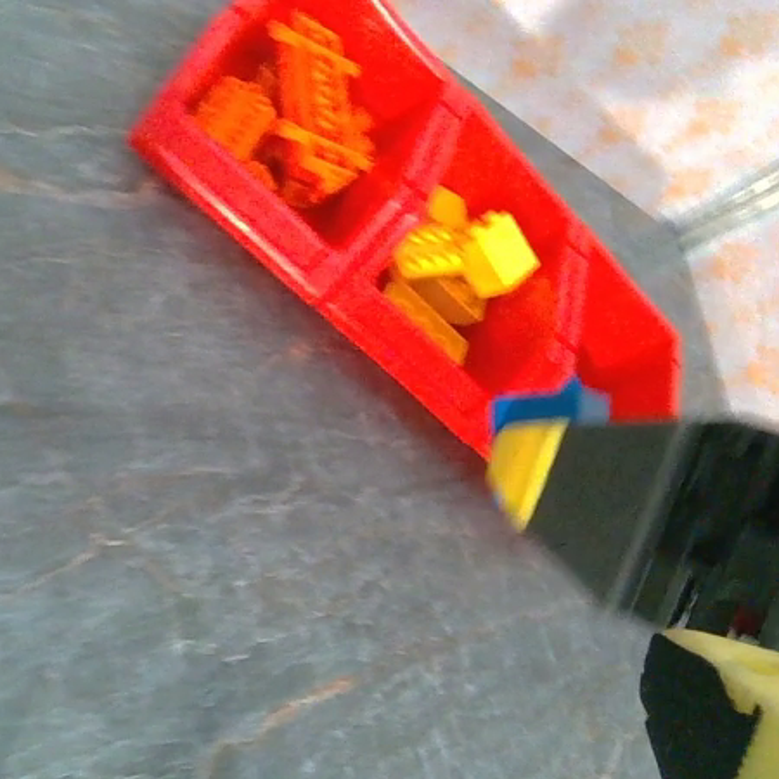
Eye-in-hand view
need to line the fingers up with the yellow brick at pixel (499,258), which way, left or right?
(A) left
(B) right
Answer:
B
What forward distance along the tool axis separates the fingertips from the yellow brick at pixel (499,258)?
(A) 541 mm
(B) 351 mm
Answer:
B
